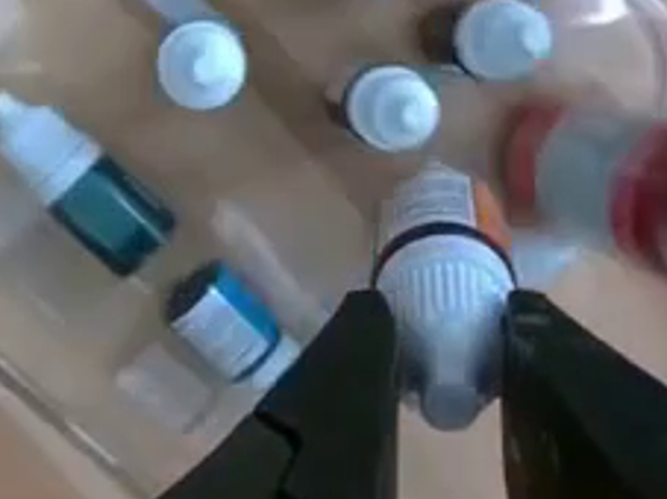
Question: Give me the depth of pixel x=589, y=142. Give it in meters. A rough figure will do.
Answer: 0.20 m

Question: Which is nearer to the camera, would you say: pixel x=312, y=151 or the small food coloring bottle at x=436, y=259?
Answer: the small food coloring bottle at x=436, y=259

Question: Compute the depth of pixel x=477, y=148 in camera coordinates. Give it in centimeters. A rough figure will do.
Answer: 24 cm

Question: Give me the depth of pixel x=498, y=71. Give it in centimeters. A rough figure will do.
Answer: 20 cm

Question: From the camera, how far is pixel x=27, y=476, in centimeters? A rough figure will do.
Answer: 24 cm

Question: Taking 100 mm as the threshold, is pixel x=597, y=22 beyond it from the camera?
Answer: yep

